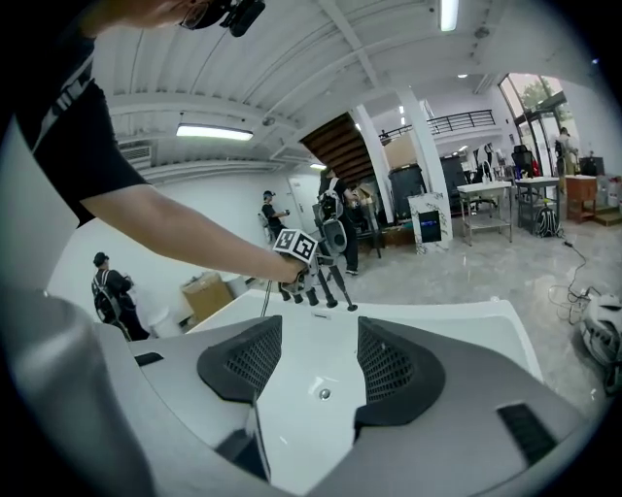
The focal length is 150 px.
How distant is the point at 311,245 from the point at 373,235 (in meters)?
2.041

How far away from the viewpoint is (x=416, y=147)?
2.526 meters

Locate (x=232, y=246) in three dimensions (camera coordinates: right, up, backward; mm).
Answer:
(-151, 8, -236)

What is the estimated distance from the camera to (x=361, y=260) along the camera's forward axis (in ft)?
8.014

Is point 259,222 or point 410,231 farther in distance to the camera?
point 259,222

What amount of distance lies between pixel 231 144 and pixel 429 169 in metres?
3.582

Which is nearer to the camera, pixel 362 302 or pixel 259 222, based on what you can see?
pixel 362 302

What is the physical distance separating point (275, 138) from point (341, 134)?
151.7cm

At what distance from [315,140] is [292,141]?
0.627 m

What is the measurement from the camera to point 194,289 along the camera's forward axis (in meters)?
1.717

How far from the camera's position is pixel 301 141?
2942mm

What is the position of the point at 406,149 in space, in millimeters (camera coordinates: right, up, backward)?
(2097, 2407, -2791)

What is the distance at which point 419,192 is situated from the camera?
7.062 feet

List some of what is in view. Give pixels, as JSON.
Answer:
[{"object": "drain", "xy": [324, 394]}]

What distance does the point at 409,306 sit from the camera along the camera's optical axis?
1.561ft

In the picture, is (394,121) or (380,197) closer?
(380,197)

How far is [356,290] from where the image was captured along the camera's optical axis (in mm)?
1707

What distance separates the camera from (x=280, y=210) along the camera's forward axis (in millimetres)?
4100
